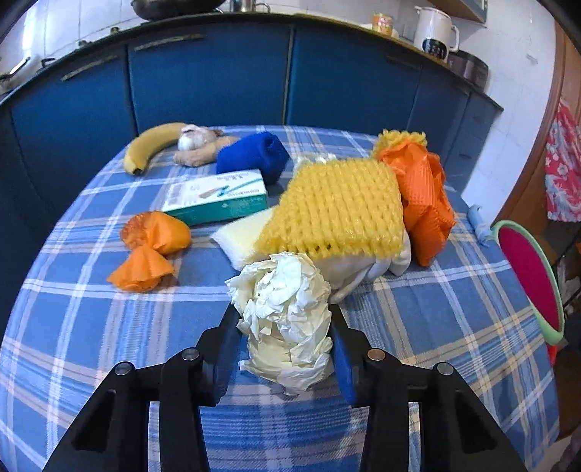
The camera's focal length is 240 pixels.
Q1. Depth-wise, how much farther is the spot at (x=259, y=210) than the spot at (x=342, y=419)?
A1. 0.097 m

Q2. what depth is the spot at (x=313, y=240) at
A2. 0.121 m

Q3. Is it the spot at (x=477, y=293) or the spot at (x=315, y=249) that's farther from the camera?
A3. The spot at (x=477, y=293)

